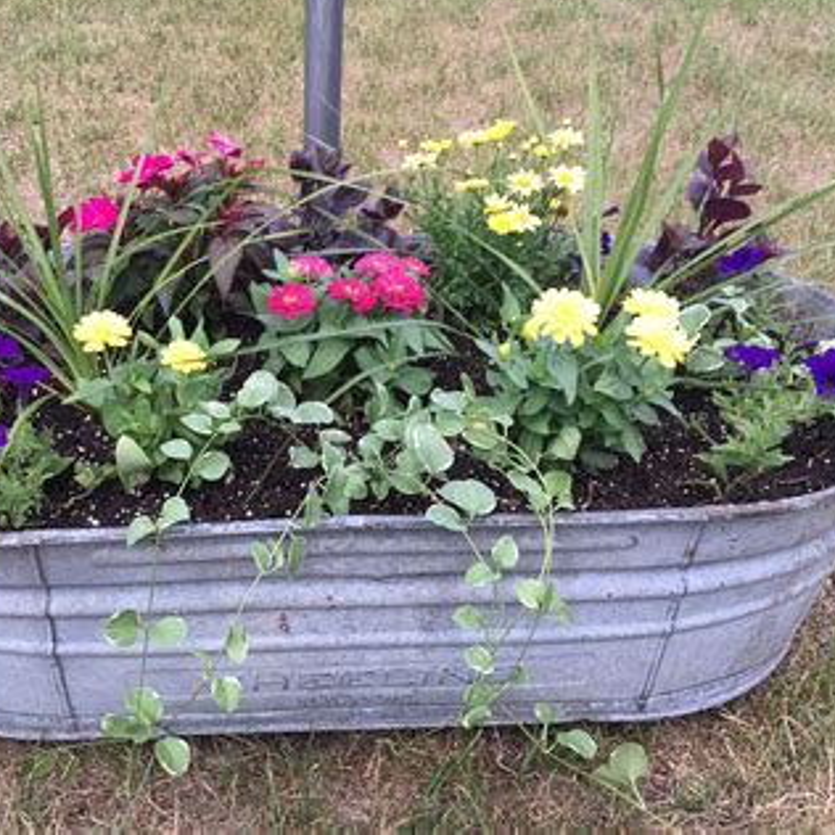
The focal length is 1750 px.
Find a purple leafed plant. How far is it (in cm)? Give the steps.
Location: (712, 207)
Opposite edges: (656, 270), (738, 138)
Size in the image = sqrt((738 - 656)**2 + (270 - 138)**2) = 155 px
Physical size ~ 17.7 cm
Depth = focal length * physical size / size in the image = 1750 * 17.7 / 155 = 199.8 cm
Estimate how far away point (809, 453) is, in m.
1.822
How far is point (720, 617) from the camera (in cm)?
173.3
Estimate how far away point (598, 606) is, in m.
1.705
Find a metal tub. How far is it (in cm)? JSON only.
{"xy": [334, 609], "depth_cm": 169.8}
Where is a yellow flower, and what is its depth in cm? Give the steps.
Location: (564, 318)
Opposite edges: (527, 321), (598, 315)
Size in the image = sqrt((598 - 527)**2 + (321 - 315)**2) = 71 px
Physical size ~ 6.7 cm
Depth = focal length * physical size / size in the image = 1750 * 6.7 / 71 = 165.1 cm
